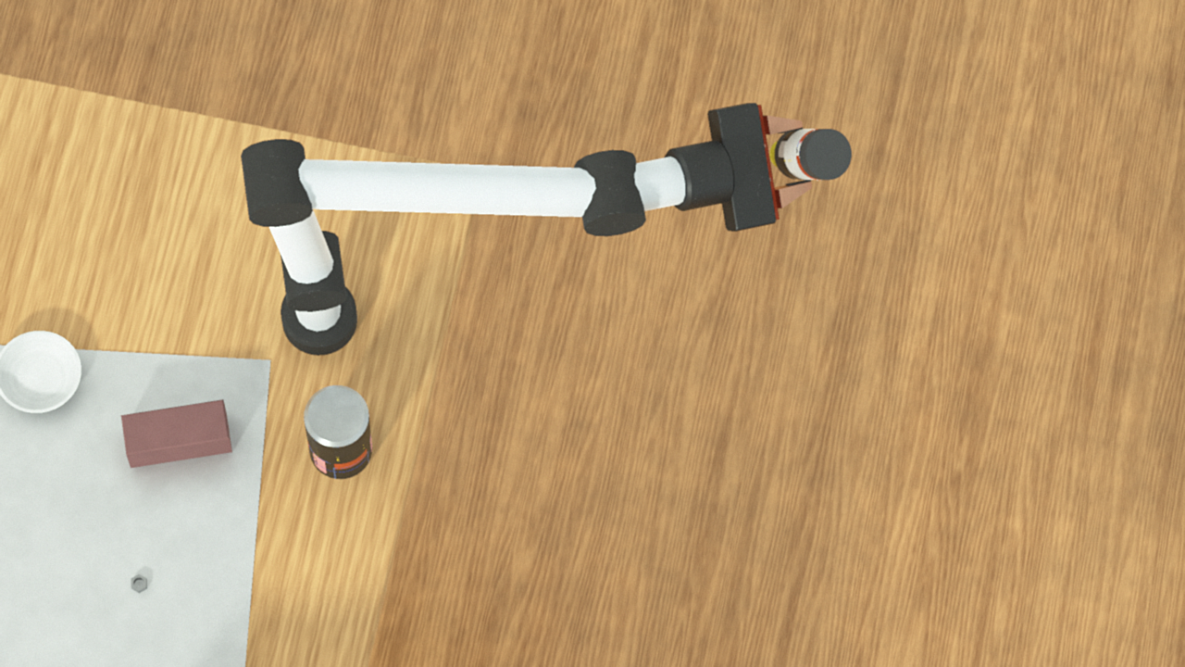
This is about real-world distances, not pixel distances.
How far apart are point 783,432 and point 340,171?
4.683 feet

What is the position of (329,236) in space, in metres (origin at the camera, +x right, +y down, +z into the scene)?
(-0.268, -0.099, 3.635)

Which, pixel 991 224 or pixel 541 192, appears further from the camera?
pixel 991 224

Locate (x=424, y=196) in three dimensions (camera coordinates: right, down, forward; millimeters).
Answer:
(-161, -130, 3410)

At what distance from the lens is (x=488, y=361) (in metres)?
4.727

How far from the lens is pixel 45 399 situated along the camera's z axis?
12.294ft

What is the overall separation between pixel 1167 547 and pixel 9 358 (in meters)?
1.662

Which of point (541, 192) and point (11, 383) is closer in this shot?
point (541, 192)

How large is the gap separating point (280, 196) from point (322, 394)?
12.97 inches

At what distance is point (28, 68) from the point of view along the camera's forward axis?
484.7 cm

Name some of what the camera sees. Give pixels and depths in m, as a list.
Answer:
- bowl (39, 371): 3.758 m
- can (338, 432): 3.623 m

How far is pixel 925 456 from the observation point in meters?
4.700

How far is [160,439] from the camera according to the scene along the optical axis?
368.9 centimetres

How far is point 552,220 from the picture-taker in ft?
15.729

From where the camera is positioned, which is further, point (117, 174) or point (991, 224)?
point (991, 224)

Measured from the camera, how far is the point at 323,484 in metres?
3.732

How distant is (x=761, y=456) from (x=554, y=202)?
4.320ft

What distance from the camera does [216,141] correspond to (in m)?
3.855
